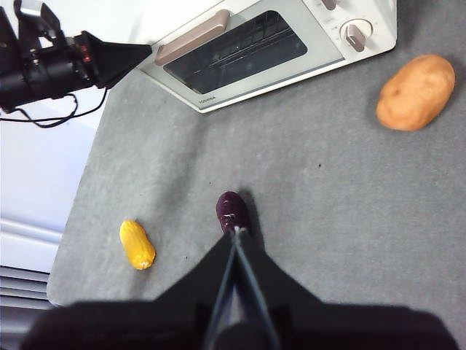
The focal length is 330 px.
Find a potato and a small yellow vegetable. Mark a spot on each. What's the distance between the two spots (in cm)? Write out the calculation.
Potato: pixel (415, 92), depth ≈ 35.2 cm
Small yellow vegetable: pixel (137, 245), depth ≈ 61.0 cm
Offset in the image plane ≈ 43.5 cm
Depth offset = 61.0 − 35.2 = 25.8 cm
Distance = √(offset in the image plane² + depth offset²) = √(43.5² + 25.8²) = 50.6 cm
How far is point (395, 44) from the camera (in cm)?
41.4
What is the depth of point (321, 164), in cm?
45.7
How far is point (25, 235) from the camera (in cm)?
135.4
